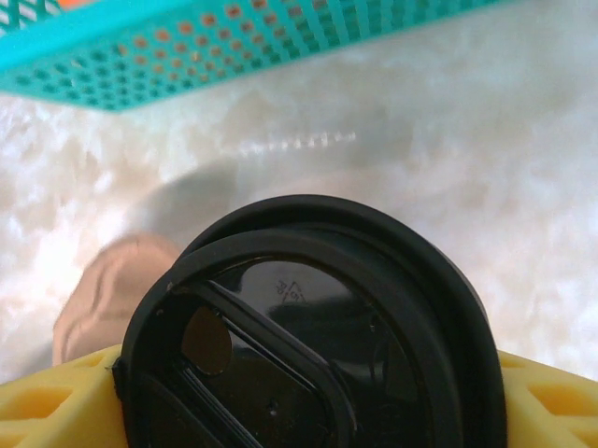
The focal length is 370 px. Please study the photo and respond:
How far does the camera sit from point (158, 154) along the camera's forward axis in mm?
232

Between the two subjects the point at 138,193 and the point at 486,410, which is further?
the point at 138,193

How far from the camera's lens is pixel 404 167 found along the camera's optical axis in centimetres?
19.1

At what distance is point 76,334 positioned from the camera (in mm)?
183

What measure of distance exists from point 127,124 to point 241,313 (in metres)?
0.210

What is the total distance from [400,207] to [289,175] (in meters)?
0.063

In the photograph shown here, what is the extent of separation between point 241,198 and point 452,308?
0.158 m

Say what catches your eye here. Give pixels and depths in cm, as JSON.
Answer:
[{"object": "coffee", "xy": [308, 346], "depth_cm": 7.6}]

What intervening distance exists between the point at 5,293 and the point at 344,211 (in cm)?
28.0

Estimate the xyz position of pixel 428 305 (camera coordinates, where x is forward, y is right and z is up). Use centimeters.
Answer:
(7.3, 2.6, -1.5)

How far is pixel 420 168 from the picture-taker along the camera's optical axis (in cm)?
18.9

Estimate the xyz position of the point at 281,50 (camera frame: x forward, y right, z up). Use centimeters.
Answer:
(19.4, -0.9, 9.4)

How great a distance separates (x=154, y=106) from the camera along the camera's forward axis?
0.237 m

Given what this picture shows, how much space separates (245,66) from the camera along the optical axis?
207mm

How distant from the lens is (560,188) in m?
0.171

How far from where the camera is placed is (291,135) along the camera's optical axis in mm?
210

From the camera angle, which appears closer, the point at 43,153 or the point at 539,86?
the point at 539,86

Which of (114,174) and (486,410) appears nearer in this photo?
(486,410)
